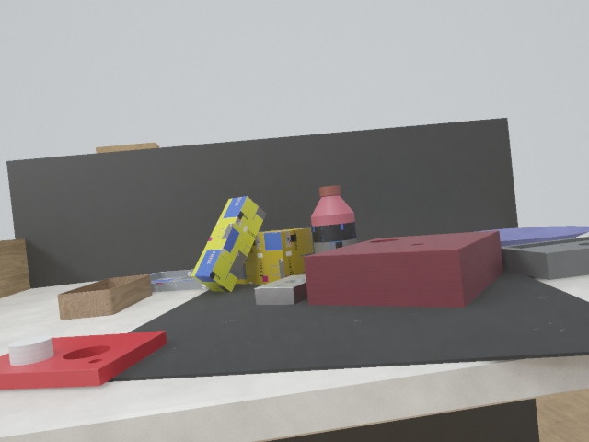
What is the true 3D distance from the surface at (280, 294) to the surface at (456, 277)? 19.5 centimetres.
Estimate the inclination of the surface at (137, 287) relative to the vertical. 0°.
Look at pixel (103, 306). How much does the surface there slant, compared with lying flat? 90°.
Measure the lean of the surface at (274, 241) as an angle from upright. 0°.
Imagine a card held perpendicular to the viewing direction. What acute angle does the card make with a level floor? 89°.
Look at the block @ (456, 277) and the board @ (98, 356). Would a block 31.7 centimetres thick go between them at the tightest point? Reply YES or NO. NO.
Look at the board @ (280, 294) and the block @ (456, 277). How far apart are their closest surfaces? 1.8 centimetres.
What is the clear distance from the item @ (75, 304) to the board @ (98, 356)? 16.2 centimetres.
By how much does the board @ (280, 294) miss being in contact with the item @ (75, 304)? 19.0 centimetres.
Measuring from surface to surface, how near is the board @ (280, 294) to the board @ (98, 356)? 15.4 centimetres.
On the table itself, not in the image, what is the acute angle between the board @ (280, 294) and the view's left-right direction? 62°.
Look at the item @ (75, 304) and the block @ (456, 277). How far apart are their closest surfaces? 25.6 centimetres.
